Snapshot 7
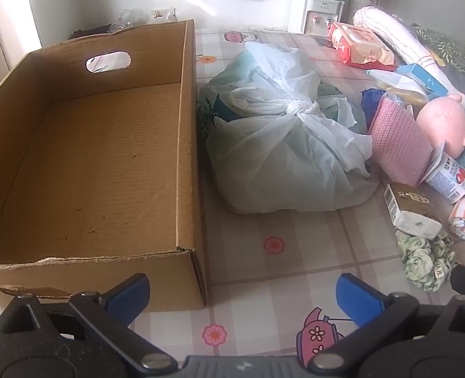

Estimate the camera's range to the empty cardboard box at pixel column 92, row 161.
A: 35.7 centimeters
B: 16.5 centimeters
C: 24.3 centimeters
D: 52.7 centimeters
A: 35.7 centimeters

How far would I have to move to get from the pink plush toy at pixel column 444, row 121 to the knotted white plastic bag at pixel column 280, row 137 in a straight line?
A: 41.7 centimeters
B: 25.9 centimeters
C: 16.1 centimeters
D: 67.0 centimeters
B: 25.9 centimeters

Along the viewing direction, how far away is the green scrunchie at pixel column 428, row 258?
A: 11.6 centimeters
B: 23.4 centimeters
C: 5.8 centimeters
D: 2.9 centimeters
B: 23.4 centimeters

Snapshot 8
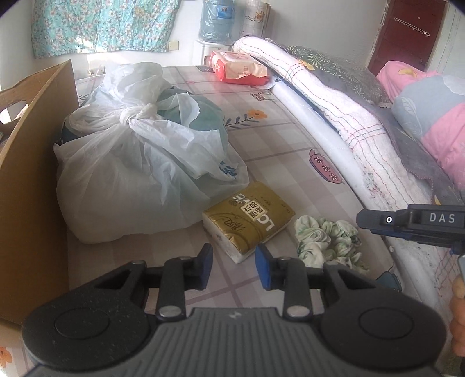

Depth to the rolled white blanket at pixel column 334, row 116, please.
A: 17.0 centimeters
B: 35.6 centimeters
B: 35.6 centimeters

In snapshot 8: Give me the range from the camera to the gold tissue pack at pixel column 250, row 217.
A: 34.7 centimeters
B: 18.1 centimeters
B: 18.1 centimeters

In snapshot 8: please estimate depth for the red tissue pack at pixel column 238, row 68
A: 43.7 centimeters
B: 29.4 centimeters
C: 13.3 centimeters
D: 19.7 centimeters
A: 43.7 centimeters

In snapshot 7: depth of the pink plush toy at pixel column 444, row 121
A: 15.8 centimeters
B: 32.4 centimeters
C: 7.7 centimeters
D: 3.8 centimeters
B: 32.4 centimeters

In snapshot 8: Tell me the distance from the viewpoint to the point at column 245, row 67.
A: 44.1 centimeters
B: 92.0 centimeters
A: 44.1 centimeters

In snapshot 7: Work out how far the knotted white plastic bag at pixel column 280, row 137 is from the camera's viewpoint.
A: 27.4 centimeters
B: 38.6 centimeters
A: 27.4 centimeters

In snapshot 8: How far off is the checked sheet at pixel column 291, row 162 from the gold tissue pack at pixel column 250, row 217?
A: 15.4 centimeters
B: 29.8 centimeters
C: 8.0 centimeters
A: 15.4 centimeters

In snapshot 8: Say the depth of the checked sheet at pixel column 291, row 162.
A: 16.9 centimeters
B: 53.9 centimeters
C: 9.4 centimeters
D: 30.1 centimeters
D: 30.1 centimeters

